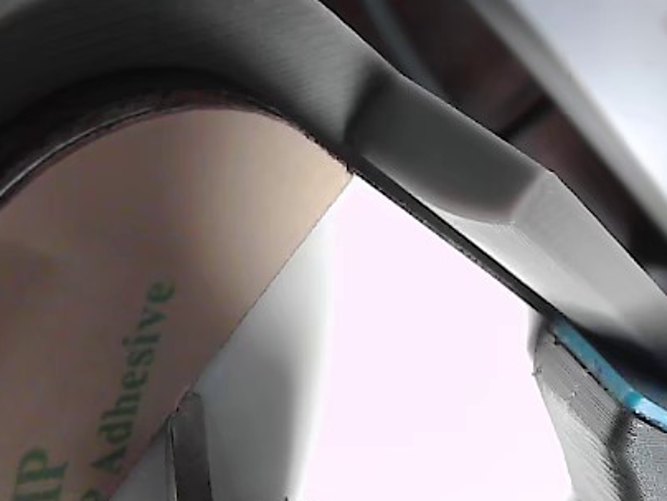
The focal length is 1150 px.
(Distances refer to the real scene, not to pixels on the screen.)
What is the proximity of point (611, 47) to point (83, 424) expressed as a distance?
0.806ft

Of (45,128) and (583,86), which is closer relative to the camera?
(45,128)

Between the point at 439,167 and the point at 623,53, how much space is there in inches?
8.93

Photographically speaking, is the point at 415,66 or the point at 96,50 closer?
the point at 96,50

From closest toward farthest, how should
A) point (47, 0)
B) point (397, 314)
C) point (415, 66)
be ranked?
point (47, 0), point (397, 314), point (415, 66)

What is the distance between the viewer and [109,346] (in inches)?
4.04

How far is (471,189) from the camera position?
0.109 metres

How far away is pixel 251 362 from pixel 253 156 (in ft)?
0.086

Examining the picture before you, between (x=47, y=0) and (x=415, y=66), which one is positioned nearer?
(x=47, y=0)

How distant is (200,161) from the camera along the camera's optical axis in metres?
0.098

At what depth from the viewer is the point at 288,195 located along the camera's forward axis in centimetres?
10.7

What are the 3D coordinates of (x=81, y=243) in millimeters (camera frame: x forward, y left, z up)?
(94, 21, 1)

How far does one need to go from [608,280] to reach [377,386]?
31 mm

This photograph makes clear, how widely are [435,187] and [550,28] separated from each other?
19.6 centimetres

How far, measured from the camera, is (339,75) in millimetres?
113

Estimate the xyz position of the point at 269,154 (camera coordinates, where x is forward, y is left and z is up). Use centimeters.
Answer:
(10.3, 0.6, 0.9)

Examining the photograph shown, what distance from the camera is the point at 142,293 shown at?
0.102 meters

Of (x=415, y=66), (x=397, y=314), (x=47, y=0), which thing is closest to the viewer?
(x=47, y=0)

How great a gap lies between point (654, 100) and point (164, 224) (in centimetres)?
27.4

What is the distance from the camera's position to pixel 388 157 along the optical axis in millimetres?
116

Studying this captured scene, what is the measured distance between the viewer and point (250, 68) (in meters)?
0.106

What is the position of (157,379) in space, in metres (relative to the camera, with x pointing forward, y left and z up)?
(0.109, 0.017, -0.012)

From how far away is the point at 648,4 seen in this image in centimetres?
31.3
